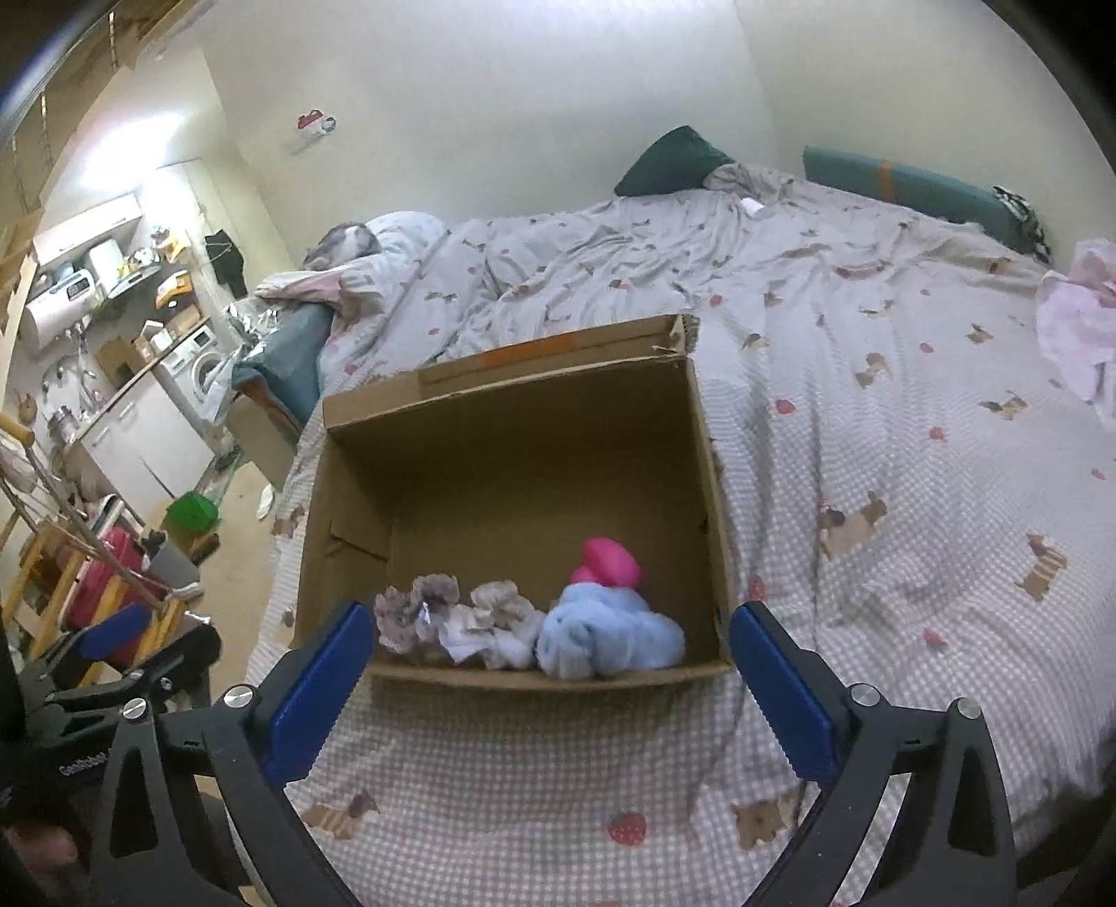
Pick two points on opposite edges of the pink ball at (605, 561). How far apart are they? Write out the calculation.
True size ≈ 3.8 cm
Endpoints: (582, 559), (639, 565)
Size in the image = √((639 - 582)² + (565 - 559)²) = 57 px
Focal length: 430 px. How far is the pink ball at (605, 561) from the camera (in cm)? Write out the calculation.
Depth = focal length · true size / size in the image = 430 · 3.8 / 57 = 28.7 cm
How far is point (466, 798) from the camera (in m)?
0.225
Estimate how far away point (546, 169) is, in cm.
134.3
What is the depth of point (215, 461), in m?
2.208
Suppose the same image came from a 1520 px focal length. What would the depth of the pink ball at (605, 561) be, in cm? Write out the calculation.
Depth = focal length · true size / size in the image = 1520 · 3.8 / 57 = 101.3 cm
